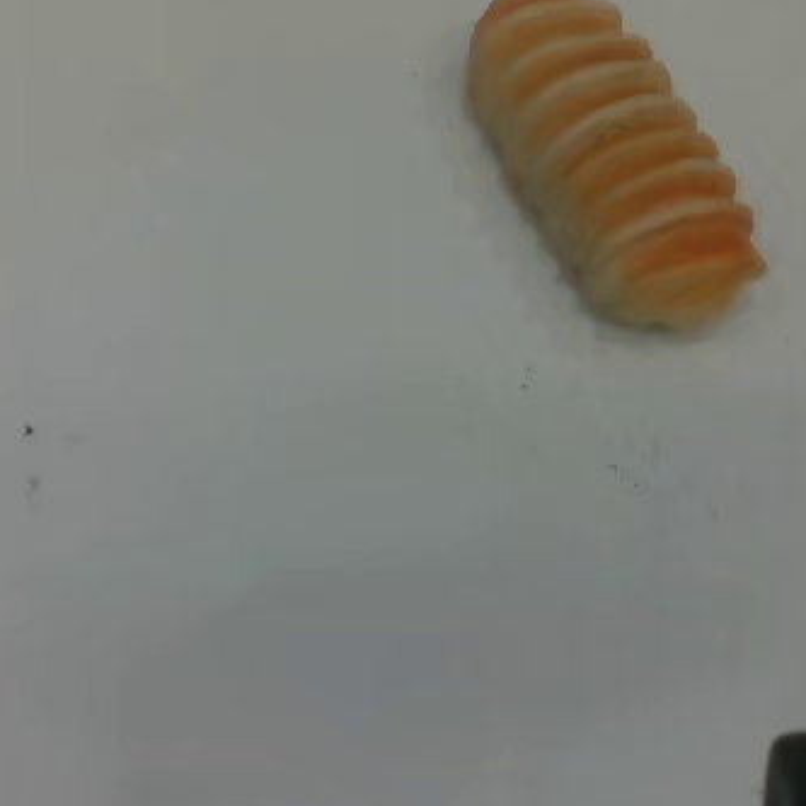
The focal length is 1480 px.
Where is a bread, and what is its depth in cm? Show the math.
Position in the image: (620, 175)
Opposite edges: (531, 208), (687, 105)
Size in pixels = √((687 - 531)² + (208 - 105)²) = 187 px
Actual size ≈ 6.2 cm
Distance = focal length × actual size / size in pixels = 1480 × 6.2 / 187 = 49.1 cm
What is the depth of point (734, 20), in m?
0.57
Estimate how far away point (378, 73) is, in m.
0.55
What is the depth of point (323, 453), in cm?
47.2
